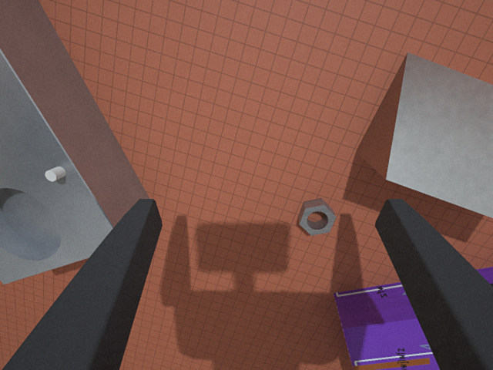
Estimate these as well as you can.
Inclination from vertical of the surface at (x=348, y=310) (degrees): 0
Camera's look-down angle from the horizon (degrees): 67
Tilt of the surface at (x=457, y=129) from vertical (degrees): 50
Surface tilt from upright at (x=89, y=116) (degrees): 0
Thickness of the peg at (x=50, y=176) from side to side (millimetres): 5
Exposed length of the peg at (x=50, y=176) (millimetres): 6
